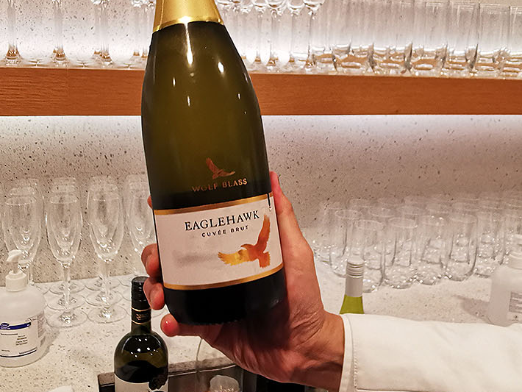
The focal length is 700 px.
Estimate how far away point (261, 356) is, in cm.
59.6
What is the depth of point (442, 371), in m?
0.572
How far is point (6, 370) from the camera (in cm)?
75.5
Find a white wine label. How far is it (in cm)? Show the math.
Location: (217, 243)
Opposite edges: (159, 253), (276, 234)
Span in the image = √((276 − 159)² + (253 − 234)²) = 119 px
Physical span ≈ 8.2 cm
Distance from the camera = focal length × physical span / span in the image = 700 × 8.2 / 119 = 48.2 cm
